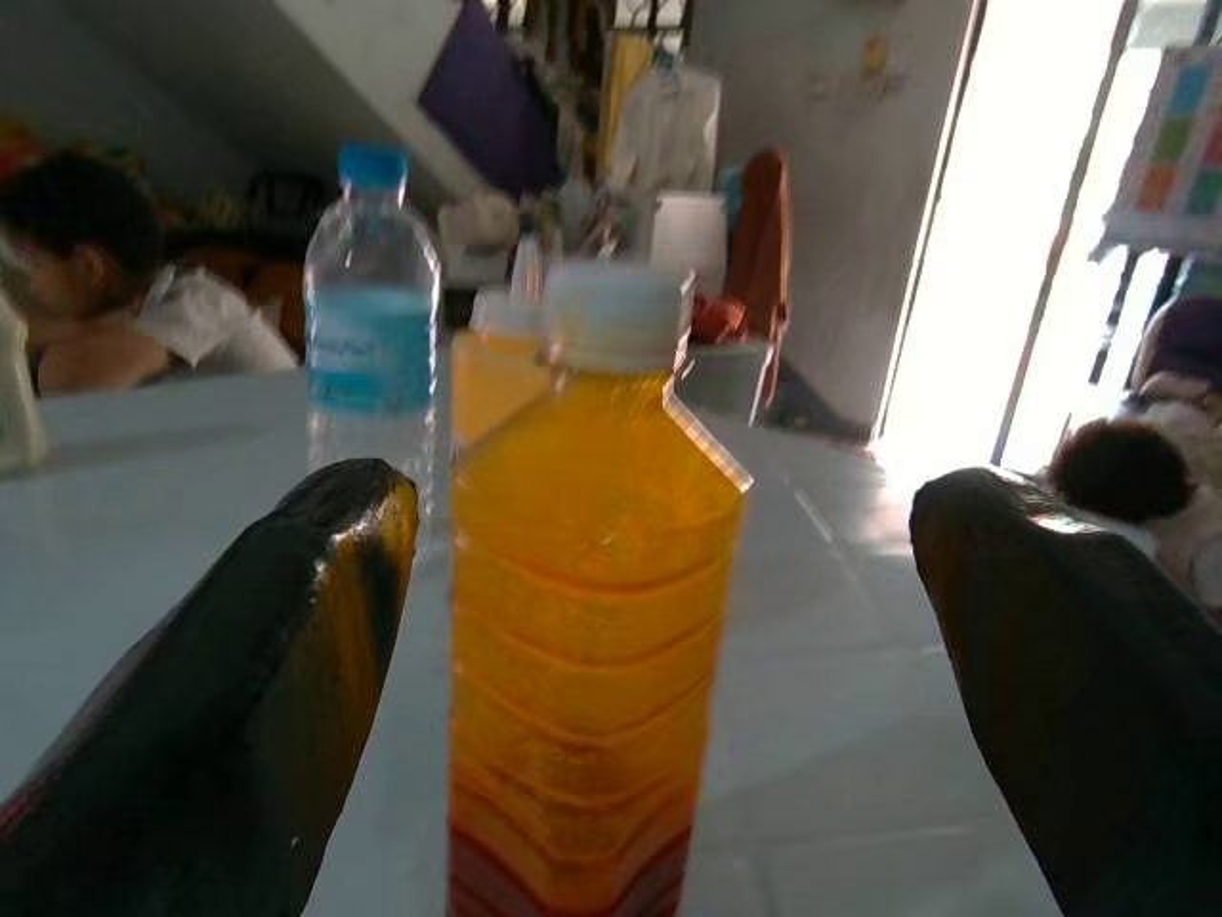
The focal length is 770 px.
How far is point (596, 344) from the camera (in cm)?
14.1
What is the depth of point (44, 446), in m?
0.505
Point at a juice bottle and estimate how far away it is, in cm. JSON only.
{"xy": [583, 633], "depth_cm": 13.9}
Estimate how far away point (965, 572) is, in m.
0.087
